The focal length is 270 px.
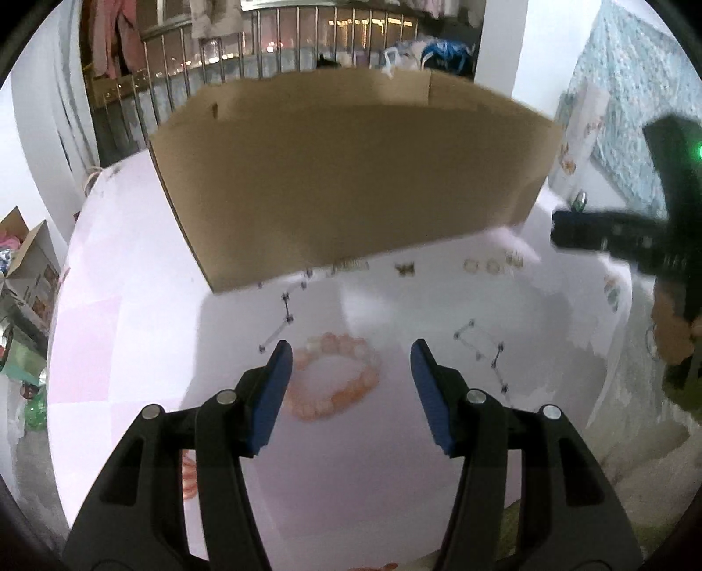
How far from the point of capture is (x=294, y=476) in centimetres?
10.5

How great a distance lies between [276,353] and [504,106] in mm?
312

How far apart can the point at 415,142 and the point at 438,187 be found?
1.76 inches

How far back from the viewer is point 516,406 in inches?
5.03

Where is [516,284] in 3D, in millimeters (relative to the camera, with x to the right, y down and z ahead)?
(132, 3, 189)

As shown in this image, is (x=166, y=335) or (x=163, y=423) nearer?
(x=163, y=423)

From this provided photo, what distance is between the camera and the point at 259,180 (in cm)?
12.6

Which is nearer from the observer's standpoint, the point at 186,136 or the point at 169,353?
the point at 186,136

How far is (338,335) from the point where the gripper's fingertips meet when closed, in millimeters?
27

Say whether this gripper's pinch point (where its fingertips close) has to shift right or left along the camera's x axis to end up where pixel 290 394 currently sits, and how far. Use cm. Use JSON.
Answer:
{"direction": "left", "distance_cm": 3.3}

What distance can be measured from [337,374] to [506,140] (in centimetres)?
19.8

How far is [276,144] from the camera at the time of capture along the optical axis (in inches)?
4.51

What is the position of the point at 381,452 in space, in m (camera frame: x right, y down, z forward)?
(0.015, 0.086, 0.115)

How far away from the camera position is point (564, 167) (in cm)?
104.9

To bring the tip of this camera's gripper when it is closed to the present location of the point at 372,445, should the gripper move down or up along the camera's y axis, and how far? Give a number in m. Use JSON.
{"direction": "down", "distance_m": 0.048}

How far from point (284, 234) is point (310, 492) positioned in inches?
5.74

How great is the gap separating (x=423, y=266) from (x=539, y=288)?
10.6 cm

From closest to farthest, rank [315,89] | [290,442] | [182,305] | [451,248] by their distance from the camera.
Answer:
[290,442] < [182,305] < [451,248] < [315,89]

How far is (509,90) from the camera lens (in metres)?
0.89

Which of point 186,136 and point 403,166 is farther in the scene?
point 403,166

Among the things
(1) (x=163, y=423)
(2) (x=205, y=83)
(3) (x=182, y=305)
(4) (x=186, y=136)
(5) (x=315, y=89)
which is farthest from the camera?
(2) (x=205, y=83)

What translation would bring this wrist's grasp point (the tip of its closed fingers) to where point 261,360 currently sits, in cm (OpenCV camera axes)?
(-5.2, 1.1, 1.2)

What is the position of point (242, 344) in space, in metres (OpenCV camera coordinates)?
(-0.066, 0.038, 0.149)

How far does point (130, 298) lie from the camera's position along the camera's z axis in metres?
0.16

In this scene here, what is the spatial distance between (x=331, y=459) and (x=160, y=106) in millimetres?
2480

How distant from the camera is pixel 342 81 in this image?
0.890 ft

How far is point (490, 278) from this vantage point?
0.19 metres
